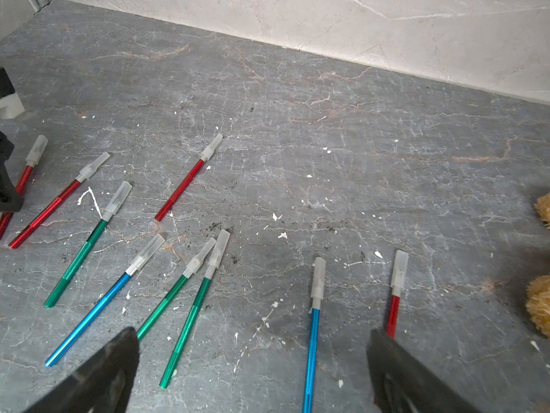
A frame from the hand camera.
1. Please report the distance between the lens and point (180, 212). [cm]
27.7 centimeters
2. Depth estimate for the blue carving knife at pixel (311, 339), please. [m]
0.227 meters
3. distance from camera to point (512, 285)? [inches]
11.0 inches
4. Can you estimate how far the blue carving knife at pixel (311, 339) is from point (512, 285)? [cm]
23.7 centimeters
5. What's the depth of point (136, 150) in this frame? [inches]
12.2 inches
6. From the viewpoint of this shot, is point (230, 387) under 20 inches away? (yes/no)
Yes
